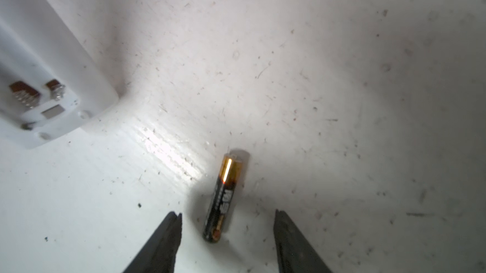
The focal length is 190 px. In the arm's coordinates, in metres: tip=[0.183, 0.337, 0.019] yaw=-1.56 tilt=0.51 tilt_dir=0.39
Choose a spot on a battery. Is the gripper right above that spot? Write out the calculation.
Battery: at (231, 167)
Going straight down, the gripper lands at: (227, 215)
Offset right in the picture ≈ 0.002 m
Offset up in the picture ≈ 0.025 m
Picture right, in the arm's axes = (cos(yaw), sin(yaw)) = (cos(-1.56), sin(-1.56)) = (0.011, -1.000)
Picture up, in the arm's axes = (-sin(yaw), cos(yaw)) = (1.000, 0.011)
Move = offset right × picture right + offset up × picture up = 0.002 × (0.011, -1.000) + 0.025 × (1.000, 0.011) = (0.025, -0.002) m
Target = tip + move = (0.183, 0.337) + (0.025, -0.002) = (0.208, 0.335) m
Distance to move = √(0.025² + (-0.002)²) = 0.025 m
Lined up (within 0.02 m)? 0.025 ≥ 0.02, so no
